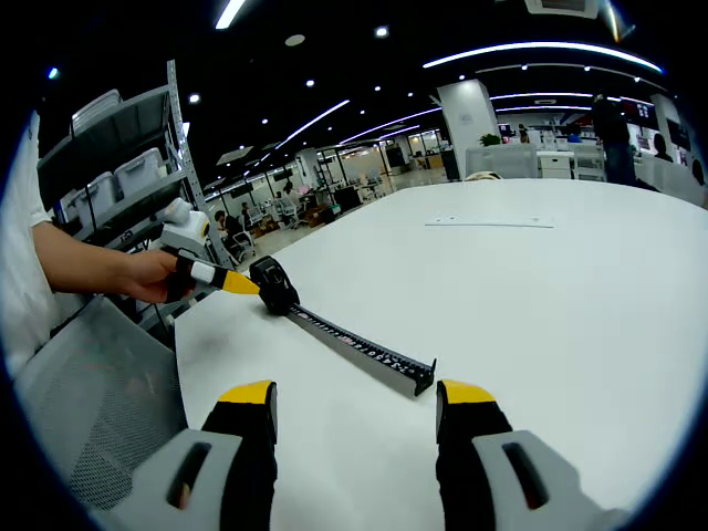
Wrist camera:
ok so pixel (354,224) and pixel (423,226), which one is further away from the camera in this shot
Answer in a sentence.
For pixel (354,224) versus pixel (423,226), the deeper object is pixel (354,224).

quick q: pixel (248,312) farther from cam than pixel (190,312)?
Nope

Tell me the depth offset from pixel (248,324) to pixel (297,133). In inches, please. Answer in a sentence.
Taking pixel (248,324) as the reference, pixel (297,133) is farther away by 180.5 inches.

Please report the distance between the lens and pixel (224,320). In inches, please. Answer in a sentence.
The distance between the camera and pixel (224,320) comes out to 15.8 inches.

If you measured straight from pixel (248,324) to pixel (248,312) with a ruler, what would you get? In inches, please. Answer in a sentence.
In the real scene, pixel (248,324) and pixel (248,312) are separated by 1.9 inches, point to point.

